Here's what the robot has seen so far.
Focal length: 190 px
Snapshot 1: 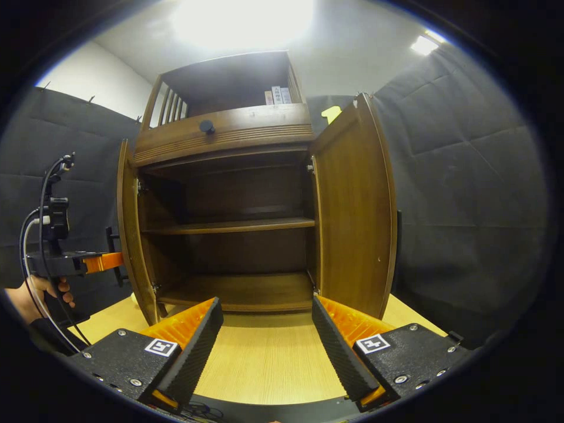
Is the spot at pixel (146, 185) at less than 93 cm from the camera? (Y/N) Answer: Y
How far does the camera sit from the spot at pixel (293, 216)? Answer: 71.5 cm
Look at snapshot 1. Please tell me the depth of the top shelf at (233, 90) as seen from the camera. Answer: 70.0 cm
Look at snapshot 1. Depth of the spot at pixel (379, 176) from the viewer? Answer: 19.4 cm
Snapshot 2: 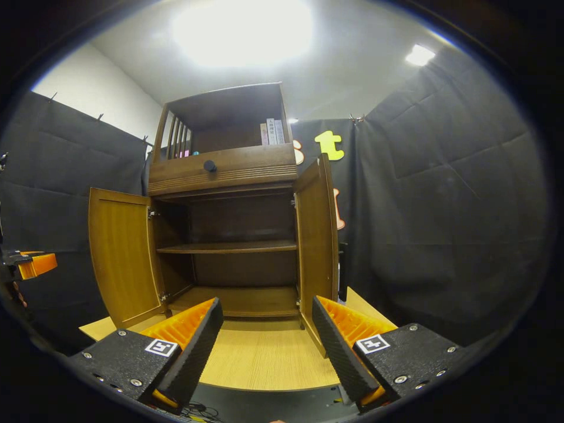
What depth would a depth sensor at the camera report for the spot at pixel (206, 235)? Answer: 81.9 cm
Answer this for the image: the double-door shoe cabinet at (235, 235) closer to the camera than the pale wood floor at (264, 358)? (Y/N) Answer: N
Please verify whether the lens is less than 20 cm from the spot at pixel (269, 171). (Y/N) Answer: N
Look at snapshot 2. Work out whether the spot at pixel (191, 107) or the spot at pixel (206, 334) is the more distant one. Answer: the spot at pixel (191, 107)
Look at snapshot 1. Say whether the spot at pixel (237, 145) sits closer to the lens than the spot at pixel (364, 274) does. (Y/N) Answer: N
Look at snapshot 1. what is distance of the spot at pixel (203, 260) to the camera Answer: 75.3 cm
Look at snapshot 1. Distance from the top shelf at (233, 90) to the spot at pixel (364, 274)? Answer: 94.6 cm
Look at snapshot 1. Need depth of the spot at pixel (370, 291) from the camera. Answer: 21.6 cm
